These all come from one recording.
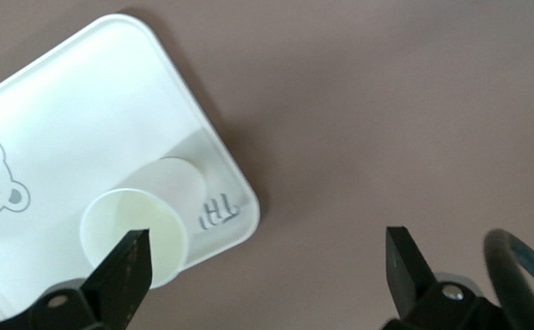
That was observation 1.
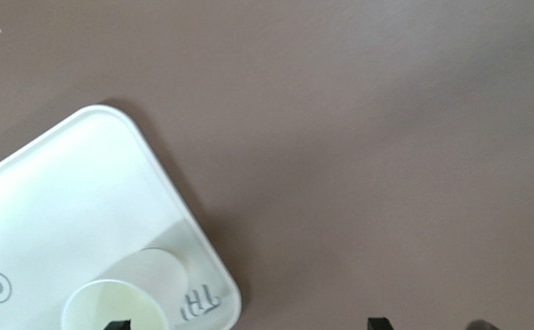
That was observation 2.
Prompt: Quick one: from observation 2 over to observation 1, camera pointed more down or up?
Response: down

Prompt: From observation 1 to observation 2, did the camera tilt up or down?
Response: up

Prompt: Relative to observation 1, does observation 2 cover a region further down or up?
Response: up

